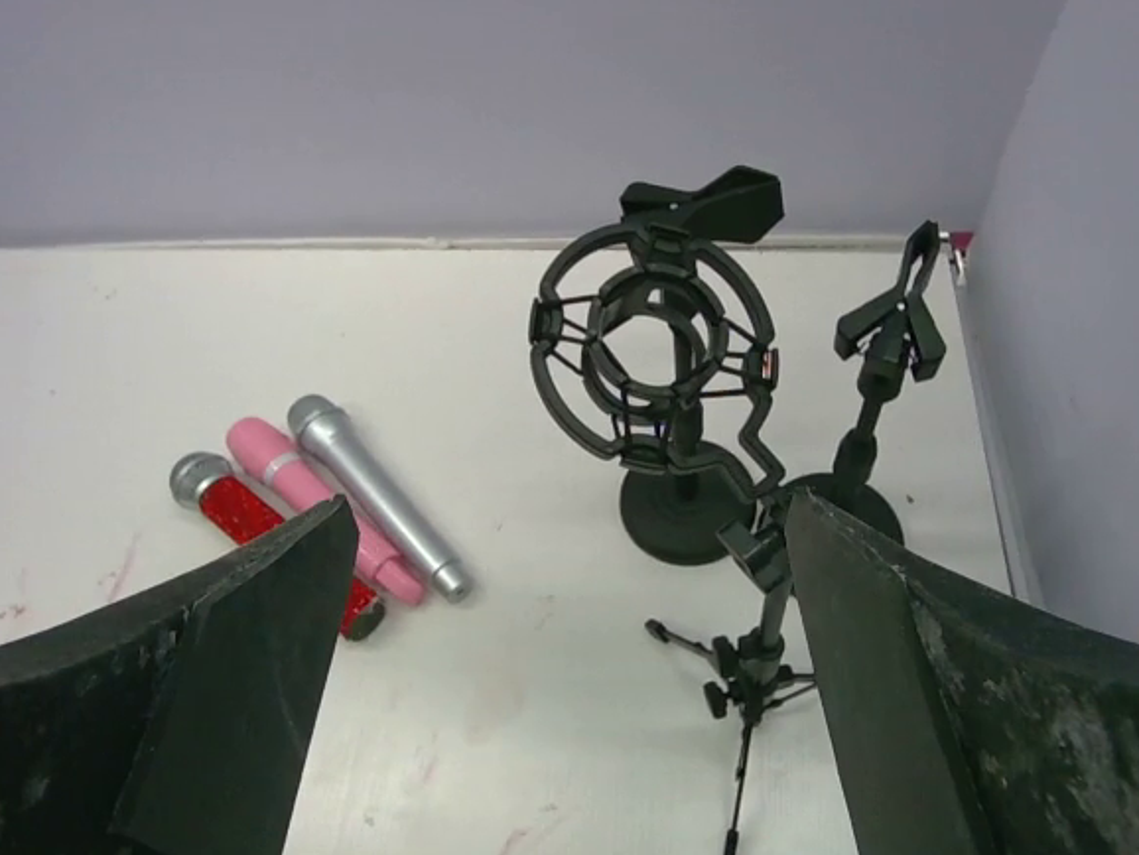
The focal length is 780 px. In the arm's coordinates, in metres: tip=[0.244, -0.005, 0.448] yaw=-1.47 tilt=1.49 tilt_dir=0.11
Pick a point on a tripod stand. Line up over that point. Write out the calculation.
Tripod stand: pixel (755, 672)
Spot straight below the gripper: (663, 823)
Gap right in the image ~ 0.062 m
Gap up in the image ~ 0.066 m
Image right, in the arm's axes = (cos(yaw), sin(yaw)) = (cos(-1.47), sin(-1.47)) = (0.101, -0.995)
Image up, in the arm's axes = (-sin(yaw), cos(yaw)) = (0.995, 0.101)
Move = gap right * image right + gap up * image up = 0.062 * (0.101, -0.995) + 0.066 * (0.995, 0.101) = (0.072, -0.055) m
Goal = tip + move = (0.244, -0.005) + (0.072, -0.055) = (0.316, -0.060) m
Length of the move = sqrt(0.072**2 + (-0.055)**2) = 0.091 m
Already lined up (within 0.02 m)? 0.091 >= 0.02, so no
